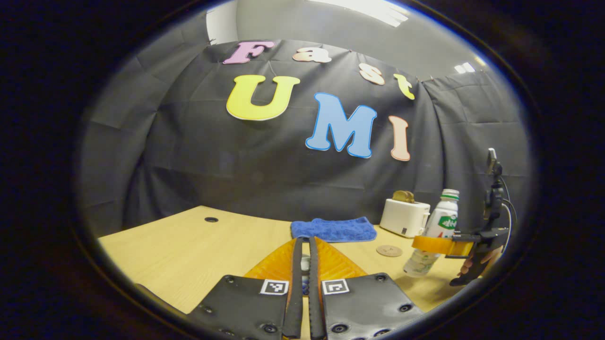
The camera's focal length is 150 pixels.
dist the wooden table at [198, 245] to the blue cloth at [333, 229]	0.480 meters
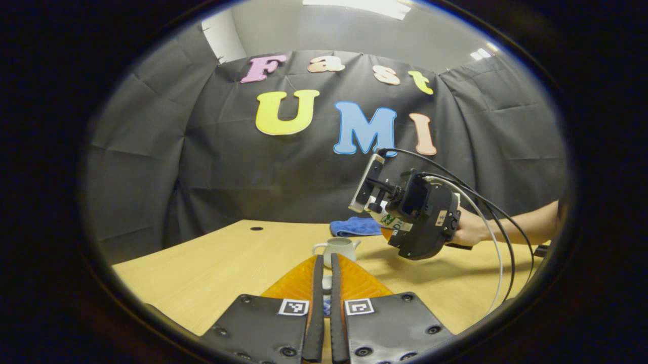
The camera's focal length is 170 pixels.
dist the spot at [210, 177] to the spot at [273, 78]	0.770 meters
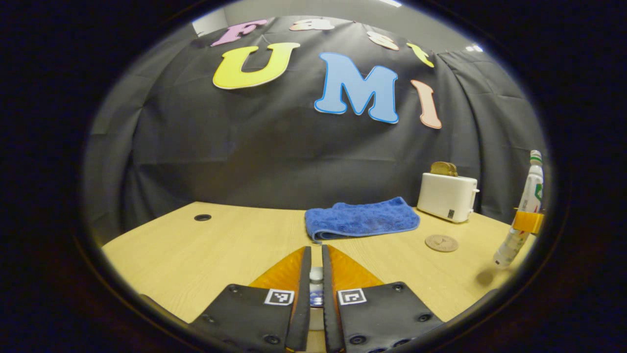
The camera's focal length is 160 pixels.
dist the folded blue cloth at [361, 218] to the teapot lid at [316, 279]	0.354 meters
